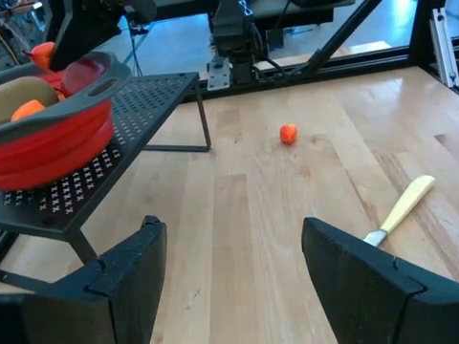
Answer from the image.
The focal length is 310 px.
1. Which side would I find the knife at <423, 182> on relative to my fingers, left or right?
Right
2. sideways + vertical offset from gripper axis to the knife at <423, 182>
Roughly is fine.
Right 10in and down 3in
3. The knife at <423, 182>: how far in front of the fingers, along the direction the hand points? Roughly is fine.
10in
